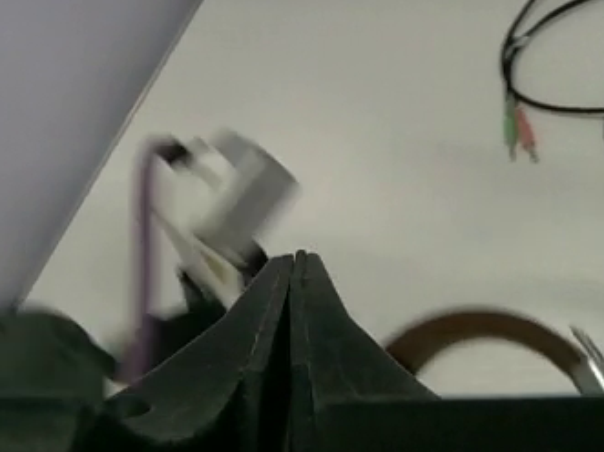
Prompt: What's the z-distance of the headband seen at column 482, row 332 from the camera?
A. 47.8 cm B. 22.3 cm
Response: A. 47.8 cm

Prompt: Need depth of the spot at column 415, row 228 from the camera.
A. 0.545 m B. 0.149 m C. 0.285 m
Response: A. 0.545 m

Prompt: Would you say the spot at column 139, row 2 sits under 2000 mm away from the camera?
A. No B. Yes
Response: B. Yes

